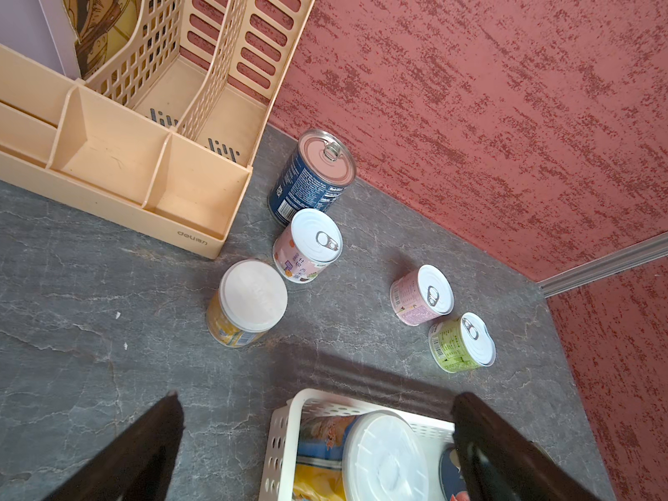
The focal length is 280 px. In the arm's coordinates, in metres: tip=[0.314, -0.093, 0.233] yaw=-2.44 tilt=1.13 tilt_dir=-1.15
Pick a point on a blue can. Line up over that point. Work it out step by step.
Blue can: pixel (318, 173)
Spot straight below the gripper: (195, 432)
Offset right in the image ≈ 0.067 m
Offset up in the image ≈ 0.248 m
Image right, in the arm's axes = (cos(yaw), sin(yaw)) = (cos(-2.44), sin(-2.44)) = (-0.764, -0.645)
Image up, in the arm's axes = (-sin(yaw), cos(yaw)) = (0.645, -0.764)
Move = offset right × image right + offset up × image up = 0.067 × (-0.764, -0.645) + 0.248 × (0.645, -0.764) = (0.109, -0.233) m
New position = tip + move = (0.314, -0.093) + (0.109, -0.233) = (0.423, -0.326) m
Length of the move = √(0.109² + (-0.233)²) = 0.257 m
Lined up to begin with (within 0.02 m)? 0.257 ≥ 0.02, so no
